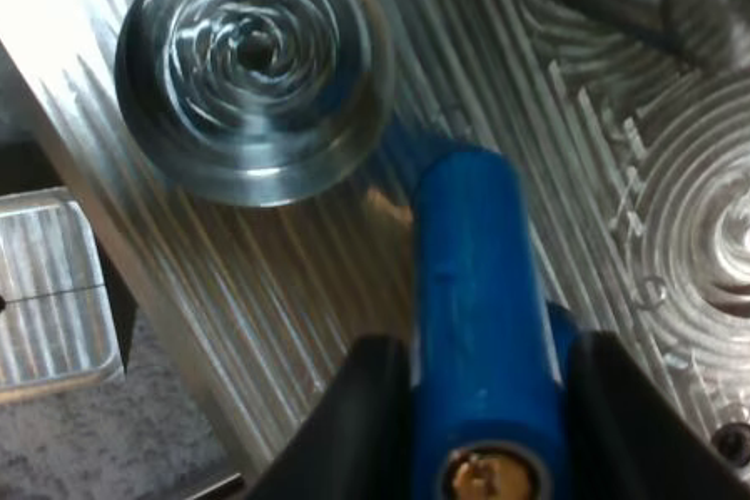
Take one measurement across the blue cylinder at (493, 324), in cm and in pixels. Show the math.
Physical size ≈ 1.5 cm
Opposite edges: (416, 324), (548, 324)
Size in the image = 548 - 416 = 132 px
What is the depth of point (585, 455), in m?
0.092
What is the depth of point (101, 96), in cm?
14.7
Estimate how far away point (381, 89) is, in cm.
15.7
